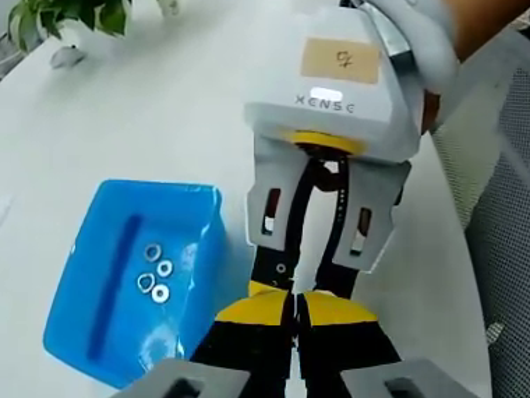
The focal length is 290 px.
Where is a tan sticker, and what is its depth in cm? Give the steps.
Location: (329, 59)
Edges: (302, 55), (379, 64)
Span in pixels = √((379 − 302)² + (64 − 55)²) = 78 px
Real span ≈ 2.5 cm
Depth = focal length × real span / span in pixels = 290 × 2.5 / 78 = 9.3 cm
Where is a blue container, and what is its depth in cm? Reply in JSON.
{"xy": [109, 331], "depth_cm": 18.1}
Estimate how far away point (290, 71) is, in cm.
9.1
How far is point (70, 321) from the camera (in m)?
0.155
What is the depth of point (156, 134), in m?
0.352
